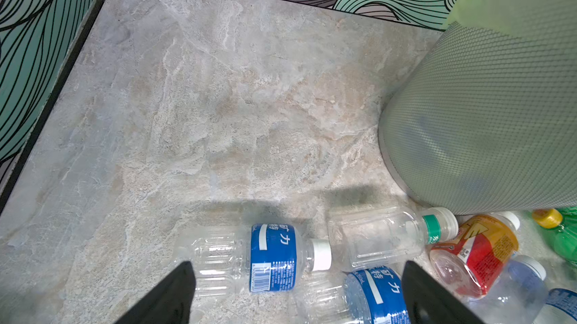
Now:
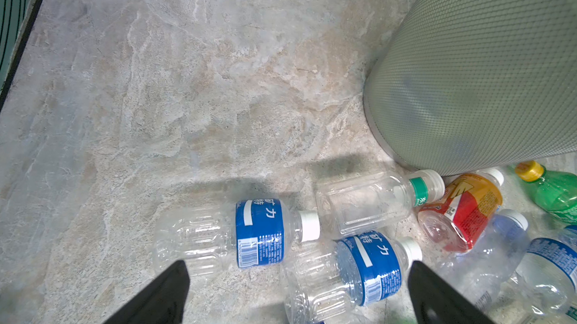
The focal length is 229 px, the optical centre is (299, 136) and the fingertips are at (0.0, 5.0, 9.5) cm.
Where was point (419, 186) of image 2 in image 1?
[432, 223]
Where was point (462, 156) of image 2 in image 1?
[476, 198]
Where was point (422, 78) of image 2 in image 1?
[437, 119]
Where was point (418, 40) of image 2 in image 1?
[435, 84]
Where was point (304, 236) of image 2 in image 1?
[315, 265]
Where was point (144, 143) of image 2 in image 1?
[169, 159]
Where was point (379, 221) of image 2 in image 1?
[391, 257]
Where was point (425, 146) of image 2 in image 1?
[439, 184]
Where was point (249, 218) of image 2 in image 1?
[264, 243]
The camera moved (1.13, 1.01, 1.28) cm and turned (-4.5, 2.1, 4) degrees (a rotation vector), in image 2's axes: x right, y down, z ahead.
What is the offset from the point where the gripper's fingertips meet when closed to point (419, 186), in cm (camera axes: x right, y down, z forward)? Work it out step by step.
In image 1: (432, 223)
Lens distortion: small
Corrected for the turn = (432, 223) rotated by (4.5, -2.1, -4) degrees = (423, 193)
Disparity in y = 193 − 186 = 7 px, too small to triangulate
Estimated depth ≈ 28.6 cm
Right of the camera ≈ 15.1 cm
Down from the camera ≈ 5.8 cm
From the fingertips = (right, down, depth) − fingertips = (15.1, 5.8, 28.6) − (0.0, 5.0, 9.5) = (15.1, 0.8, 19.1) cm
Between the fingers? no
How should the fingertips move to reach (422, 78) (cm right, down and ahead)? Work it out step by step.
In image 1: (437, 119)
Lens distortion: small, but non-square pixels can throw off triangulation
Estimated depth ≈ 25.0 cm
Right of the camera ≈ 13.5 cm
Down from the camera ≈ -6.0 cm
From the fingertips = (right, down, depth) − fingertips = (13.5, -6.0, 25.0) − (0.0, 5.0, 9.5) = (13.5, -11.0, 15.5) cm
Between the fingers? no
